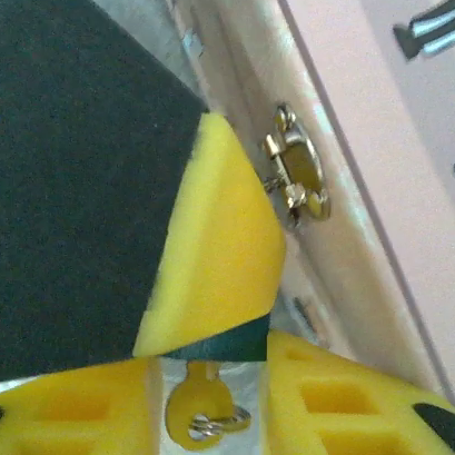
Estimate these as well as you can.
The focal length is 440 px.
> Check the wrist cam and decide if the hand goes up or down to aim at the key.
[1] down
[2] up
[1] down
> Need the left-right offset of the key wrt the fingertips. Measure in cm.
Left by 0.2 centimeters.
